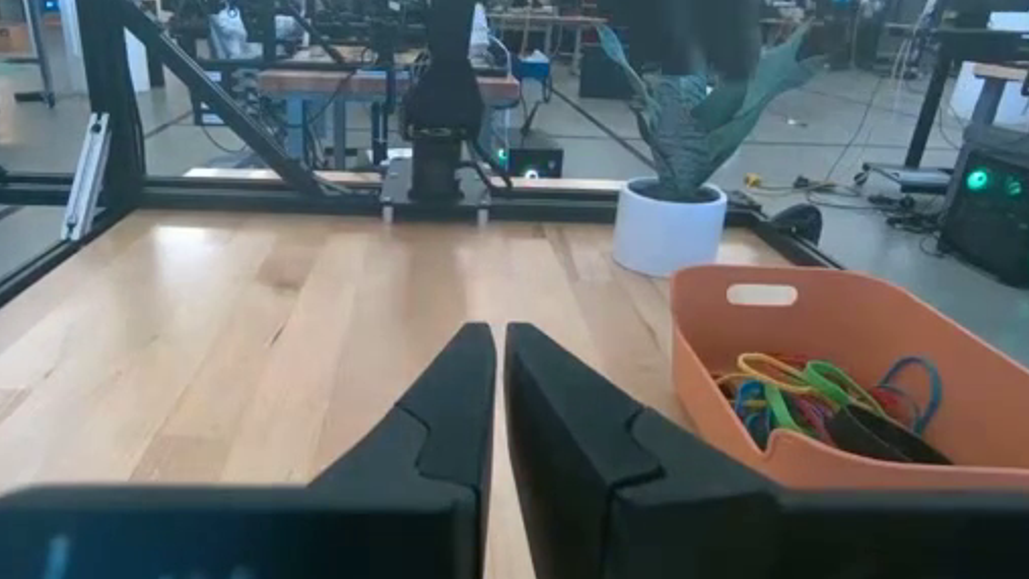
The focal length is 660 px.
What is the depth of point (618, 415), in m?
0.07
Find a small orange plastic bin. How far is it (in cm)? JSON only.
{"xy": [1005, 427], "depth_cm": 32.3}
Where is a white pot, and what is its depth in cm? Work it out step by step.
Location: (666, 230)
Edges: (615, 223), (720, 234)
Size in the image = sqrt((720 - 615)^2 + (234 - 223)^2) = 106 px
Actual size ≈ 9.5 cm
Distance from the camera = focal length * actual size / size in the image = 660 * 9.5 / 106 = 59.2 cm
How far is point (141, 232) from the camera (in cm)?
69.9
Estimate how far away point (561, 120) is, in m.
3.66
